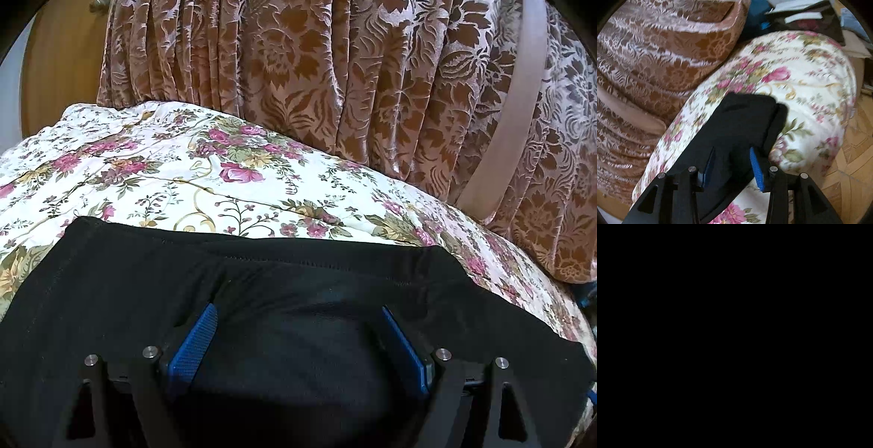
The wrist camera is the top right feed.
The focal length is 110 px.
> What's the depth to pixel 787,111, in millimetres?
134mm
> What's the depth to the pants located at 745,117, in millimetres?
159mm
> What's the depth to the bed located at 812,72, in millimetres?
139mm
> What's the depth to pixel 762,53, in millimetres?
308mm
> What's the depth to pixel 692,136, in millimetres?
288mm
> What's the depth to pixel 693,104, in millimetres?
436mm
